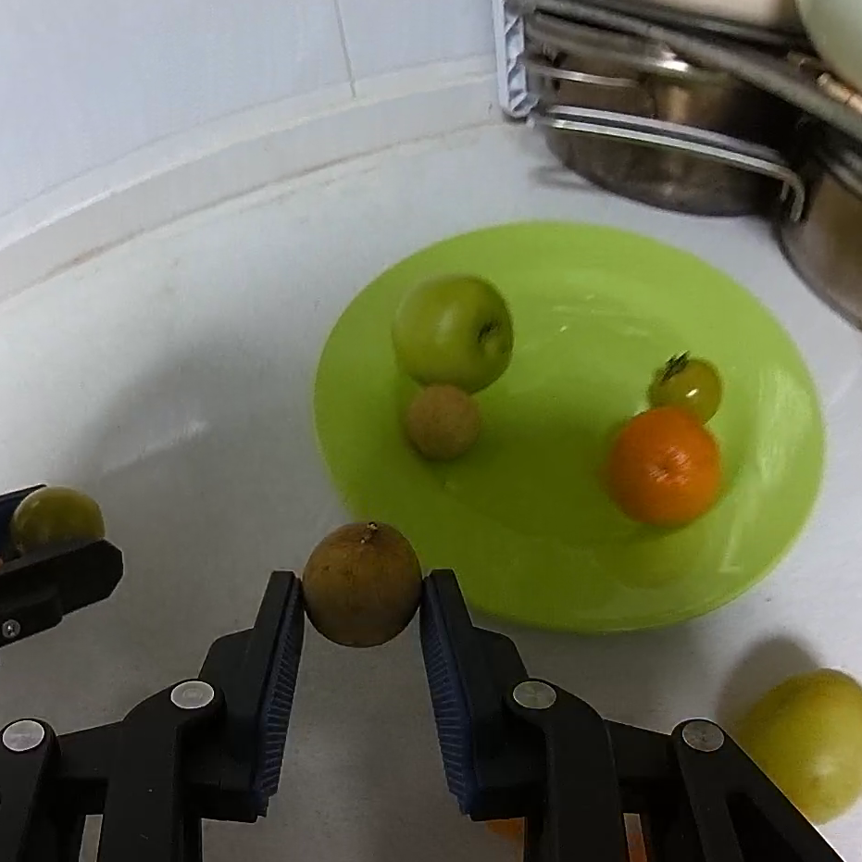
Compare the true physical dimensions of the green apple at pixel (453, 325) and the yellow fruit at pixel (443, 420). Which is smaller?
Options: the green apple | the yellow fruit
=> the yellow fruit
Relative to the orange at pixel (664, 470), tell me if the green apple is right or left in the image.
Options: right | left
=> left
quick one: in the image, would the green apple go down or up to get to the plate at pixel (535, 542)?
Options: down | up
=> down
